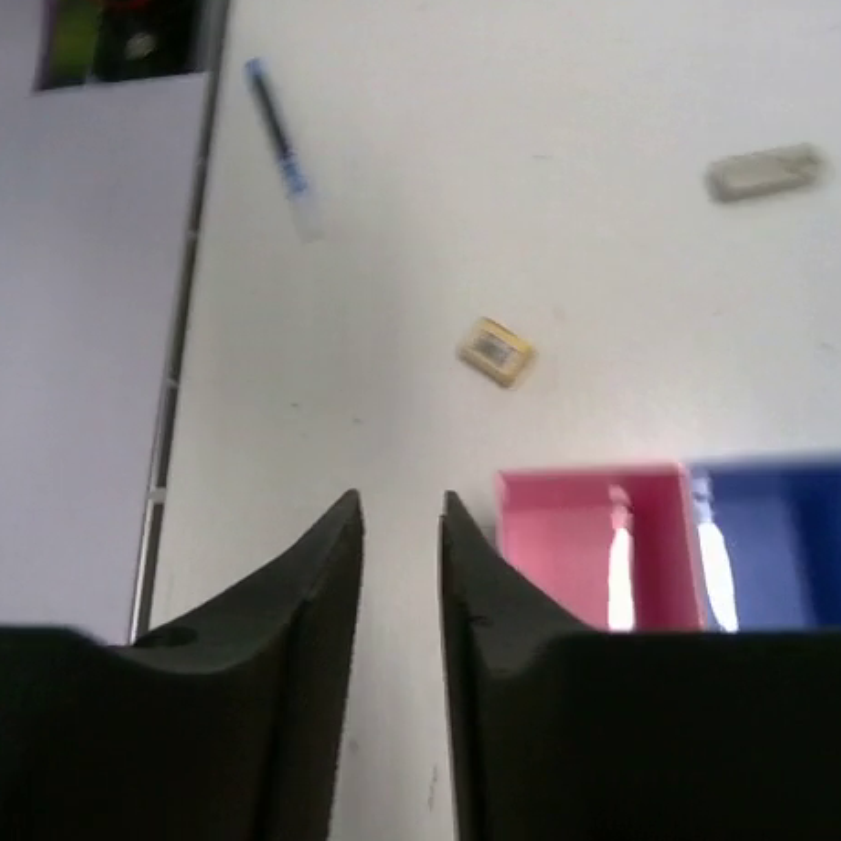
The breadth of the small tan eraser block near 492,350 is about 3.4 cm.
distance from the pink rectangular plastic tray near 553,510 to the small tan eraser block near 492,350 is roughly 8.7 cm
